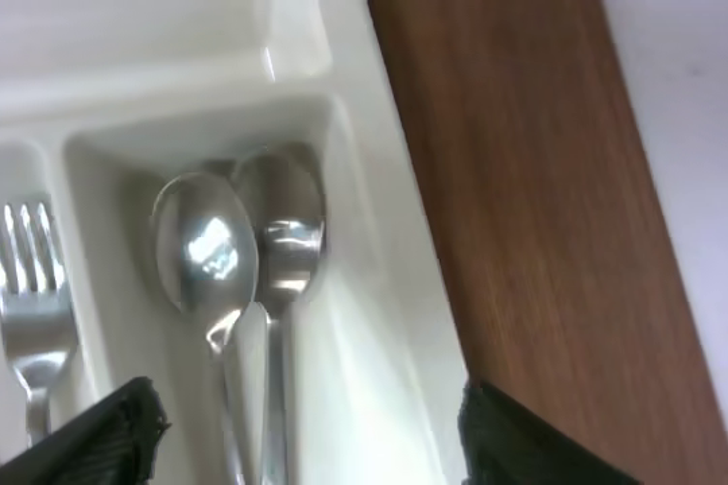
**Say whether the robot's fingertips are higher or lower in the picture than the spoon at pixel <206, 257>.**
lower

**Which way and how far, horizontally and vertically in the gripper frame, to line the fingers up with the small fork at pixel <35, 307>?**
105 millimetres left and 22 millimetres down

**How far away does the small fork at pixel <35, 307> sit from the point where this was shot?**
approx. 167 millimetres

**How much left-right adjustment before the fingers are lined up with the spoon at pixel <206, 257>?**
42 millimetres left

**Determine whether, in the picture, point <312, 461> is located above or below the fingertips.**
below

